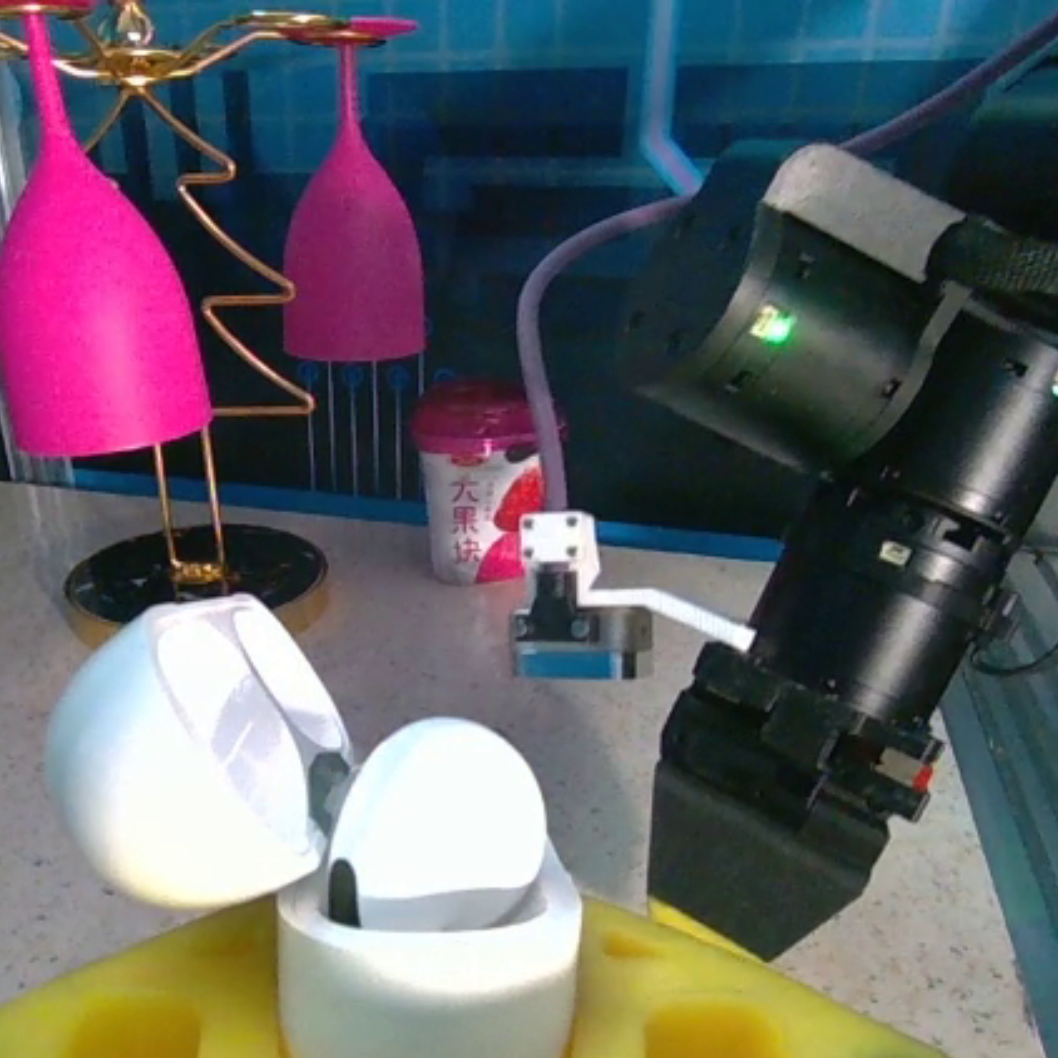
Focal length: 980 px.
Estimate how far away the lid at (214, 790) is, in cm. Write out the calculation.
Real span ≈ 2.0 cm
Endpoints: (125, 629), (271, 892)
Span in pixels = sqrt((271 - 125)^2 + (892 - 629)^2) = 301 px
Distance = focal length * real span / span in pixels = 980 * 2.0 / 301 = 6.5 cm
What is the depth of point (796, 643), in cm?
27.0
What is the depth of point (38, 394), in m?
0.382
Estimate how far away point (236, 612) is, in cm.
8.6
